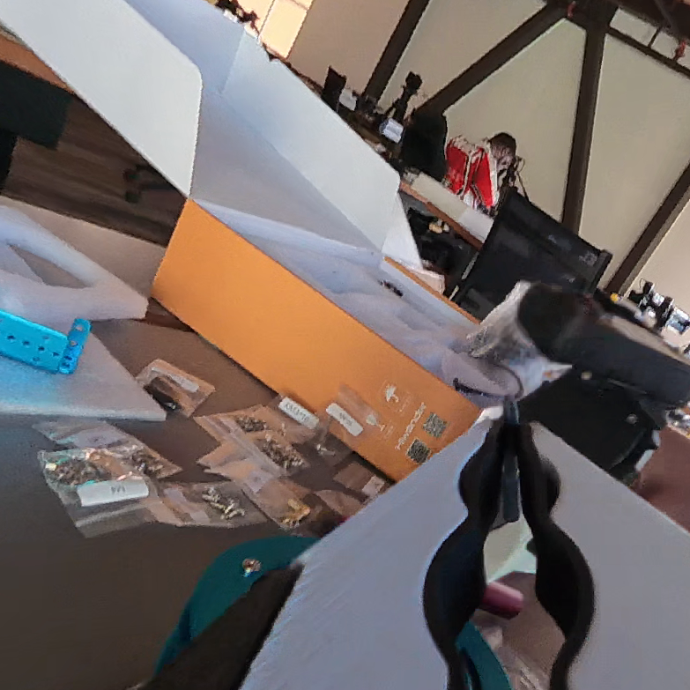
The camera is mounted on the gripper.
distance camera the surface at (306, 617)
Roughly 3.4 inches
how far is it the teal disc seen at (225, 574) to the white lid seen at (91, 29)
Roughly 21.5 inches
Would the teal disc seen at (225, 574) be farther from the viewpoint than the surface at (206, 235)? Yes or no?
No
